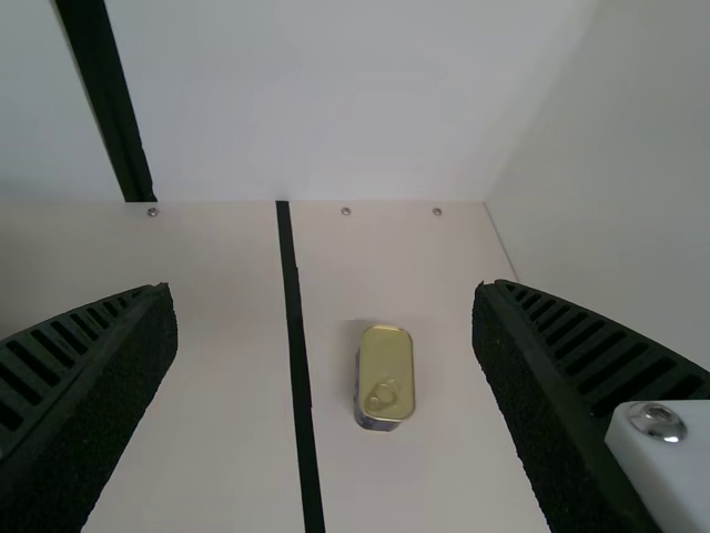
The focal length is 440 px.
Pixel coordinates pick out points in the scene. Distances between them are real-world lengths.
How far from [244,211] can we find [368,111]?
0.213 meters

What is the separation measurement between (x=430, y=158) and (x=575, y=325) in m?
0.536

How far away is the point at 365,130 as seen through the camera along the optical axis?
54.1 centimetres

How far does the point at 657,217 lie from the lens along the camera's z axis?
1.315 ft

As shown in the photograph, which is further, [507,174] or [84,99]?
[507,174]

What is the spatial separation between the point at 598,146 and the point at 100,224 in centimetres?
58.9

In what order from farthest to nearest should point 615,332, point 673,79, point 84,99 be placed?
point 84,99 → point 673,79 → point 615,332

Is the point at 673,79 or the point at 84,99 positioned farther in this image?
the point at 84,99

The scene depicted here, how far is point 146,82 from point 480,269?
464mm

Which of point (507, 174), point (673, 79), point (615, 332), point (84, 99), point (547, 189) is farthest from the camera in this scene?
point (507, 174)

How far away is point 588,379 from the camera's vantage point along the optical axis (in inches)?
2.98

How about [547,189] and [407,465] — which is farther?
[547,189]

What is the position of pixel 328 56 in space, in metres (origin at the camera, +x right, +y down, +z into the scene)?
(-0.028, -0.218, 0.452)

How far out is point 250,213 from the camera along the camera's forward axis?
1.939ft

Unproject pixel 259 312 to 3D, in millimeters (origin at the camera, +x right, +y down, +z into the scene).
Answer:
(-112, 54, 507)

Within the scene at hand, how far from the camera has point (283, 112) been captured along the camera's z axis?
499 millimetres

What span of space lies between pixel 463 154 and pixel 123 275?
0.461 meters

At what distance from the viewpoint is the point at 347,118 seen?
1.712ft

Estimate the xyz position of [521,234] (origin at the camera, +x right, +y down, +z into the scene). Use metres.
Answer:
(0.229, -0.043, 0.600)

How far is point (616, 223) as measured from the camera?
44.6cm

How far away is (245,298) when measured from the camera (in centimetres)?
51.4

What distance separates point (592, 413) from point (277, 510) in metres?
0.395

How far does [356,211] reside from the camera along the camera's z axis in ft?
2.065
